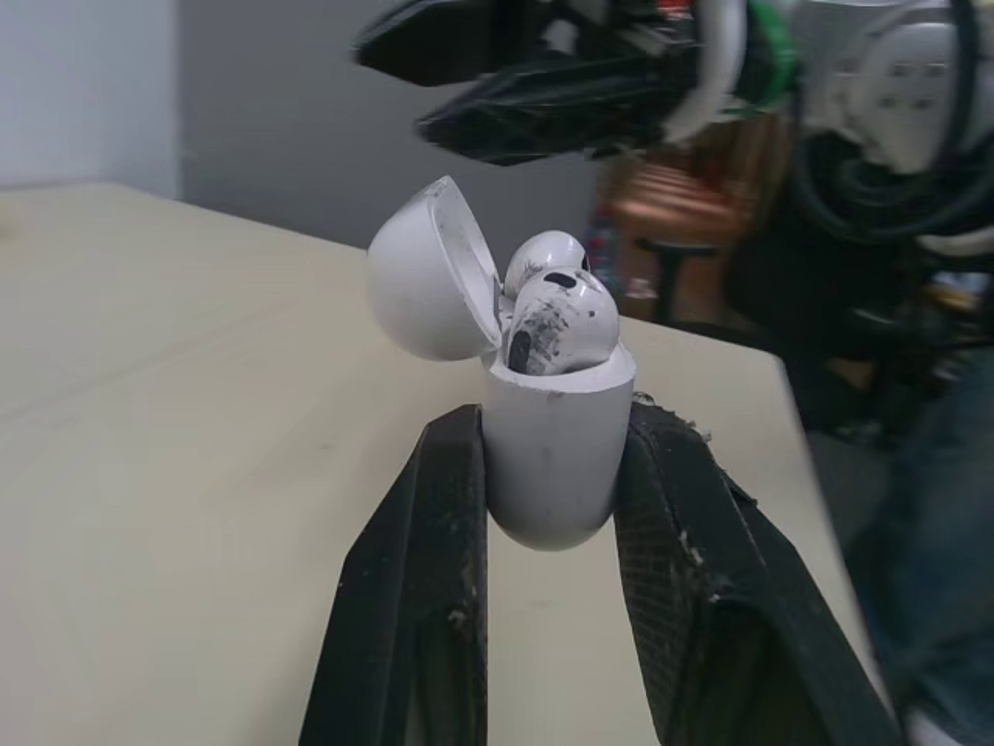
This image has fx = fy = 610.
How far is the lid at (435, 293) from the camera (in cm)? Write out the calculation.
True span ≈ 2.1 cm
Endpoints: (401, 208), (462, 360)
Span in pixels = √((462 − 401)² + (360 − 208)²) = 164 px
Distance = focal length × true span ÷ span in pixels = 610 × 2.1 ÷ 164 = 7.8 cm
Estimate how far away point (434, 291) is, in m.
0.072
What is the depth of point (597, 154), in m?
0.220
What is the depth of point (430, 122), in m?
0.171
